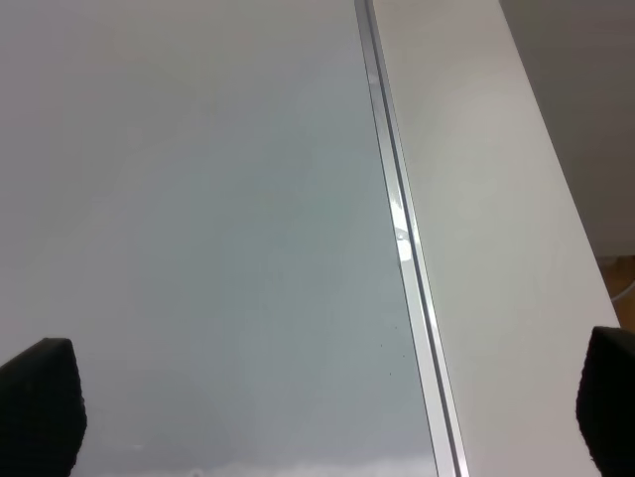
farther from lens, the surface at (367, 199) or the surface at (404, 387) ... The surface at (367, 199)
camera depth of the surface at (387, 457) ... 37.2 cm
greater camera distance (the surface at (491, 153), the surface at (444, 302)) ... The surface at (491, 153)
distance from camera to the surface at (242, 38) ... 59.7 cm
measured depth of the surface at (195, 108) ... 53.3 cm
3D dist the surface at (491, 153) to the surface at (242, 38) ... 26.5 cm
